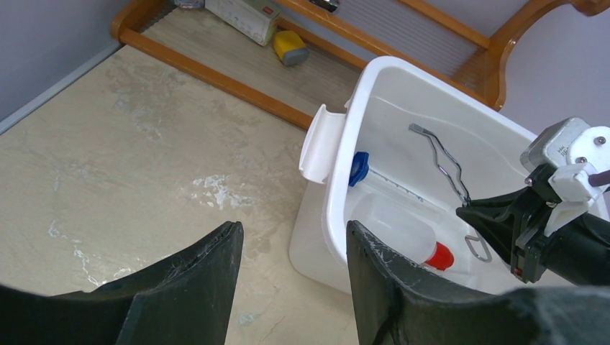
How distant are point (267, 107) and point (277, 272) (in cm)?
22.6

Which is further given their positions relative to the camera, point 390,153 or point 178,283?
point 390,153

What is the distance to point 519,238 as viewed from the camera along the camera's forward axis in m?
0.250

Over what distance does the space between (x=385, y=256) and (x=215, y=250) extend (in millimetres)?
55

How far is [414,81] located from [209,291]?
1.003ft

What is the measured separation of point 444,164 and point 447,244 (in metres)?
0.121

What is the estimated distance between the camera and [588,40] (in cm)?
41.0

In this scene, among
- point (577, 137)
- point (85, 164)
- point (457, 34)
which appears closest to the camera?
point (577, 137)

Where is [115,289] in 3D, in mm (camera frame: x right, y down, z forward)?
(-44, 26, 69)

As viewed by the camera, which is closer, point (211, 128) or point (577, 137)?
point (577, 137)

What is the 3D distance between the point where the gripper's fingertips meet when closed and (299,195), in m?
0.275

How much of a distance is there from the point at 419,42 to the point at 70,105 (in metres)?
0.482

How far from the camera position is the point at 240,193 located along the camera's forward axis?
393 mm

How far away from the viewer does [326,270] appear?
1.121 feet

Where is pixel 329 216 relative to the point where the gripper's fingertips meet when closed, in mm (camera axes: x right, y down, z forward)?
(21, 5, 74)

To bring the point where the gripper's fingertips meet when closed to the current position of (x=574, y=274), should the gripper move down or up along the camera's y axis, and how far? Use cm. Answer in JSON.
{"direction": "down", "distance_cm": 5.3}

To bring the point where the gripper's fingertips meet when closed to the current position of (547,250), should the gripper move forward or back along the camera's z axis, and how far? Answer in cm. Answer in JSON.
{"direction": "forward", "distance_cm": 9.7}

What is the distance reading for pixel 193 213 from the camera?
0.363m

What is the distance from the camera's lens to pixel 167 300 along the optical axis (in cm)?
6.8

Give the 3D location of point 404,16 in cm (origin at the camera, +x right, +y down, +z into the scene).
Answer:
(13.9, -23.3, 44.8)

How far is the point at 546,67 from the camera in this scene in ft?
1.496

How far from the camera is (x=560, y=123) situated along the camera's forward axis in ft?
0.707

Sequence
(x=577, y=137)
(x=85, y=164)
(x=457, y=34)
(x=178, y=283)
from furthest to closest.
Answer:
(x=457, y=34) > (x=85, y=164) > (x=577, y=137) > (x=178, y=283)

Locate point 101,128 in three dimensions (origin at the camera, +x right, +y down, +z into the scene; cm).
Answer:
(-24.6, -5.6, 36.3)

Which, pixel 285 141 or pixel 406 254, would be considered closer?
pixel 406 254

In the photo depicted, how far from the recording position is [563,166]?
0.674ft

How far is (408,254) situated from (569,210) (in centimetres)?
20.8
